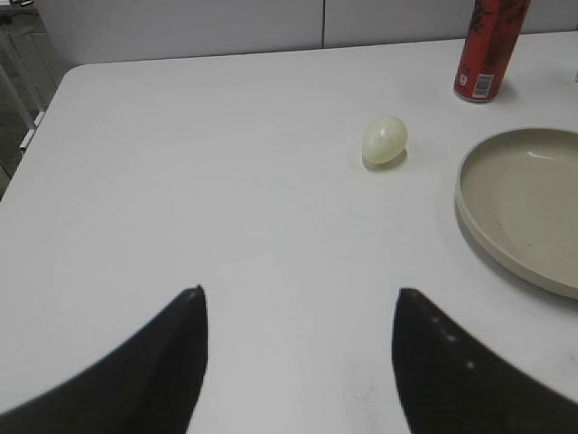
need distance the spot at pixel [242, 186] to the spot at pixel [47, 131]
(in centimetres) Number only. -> 26.9
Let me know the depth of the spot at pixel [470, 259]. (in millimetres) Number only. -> 390
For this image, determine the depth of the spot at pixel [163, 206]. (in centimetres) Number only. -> 45.1
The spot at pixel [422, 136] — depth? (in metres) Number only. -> 0.512
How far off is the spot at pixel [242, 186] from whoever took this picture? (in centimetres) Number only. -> 46.6
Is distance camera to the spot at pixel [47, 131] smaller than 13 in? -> No.
